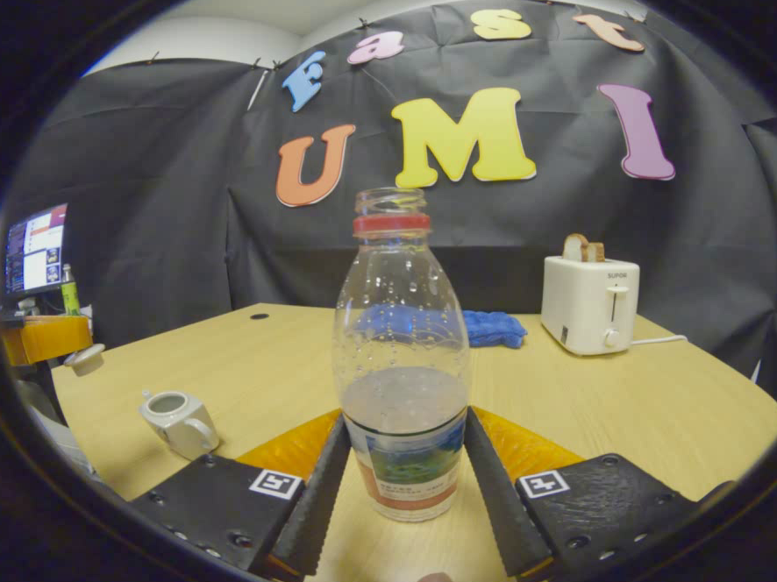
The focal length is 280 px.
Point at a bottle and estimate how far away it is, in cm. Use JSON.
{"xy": [398, 348], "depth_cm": 9.7}
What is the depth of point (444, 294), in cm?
10.5
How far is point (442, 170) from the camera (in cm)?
61.2
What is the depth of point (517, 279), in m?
0.589
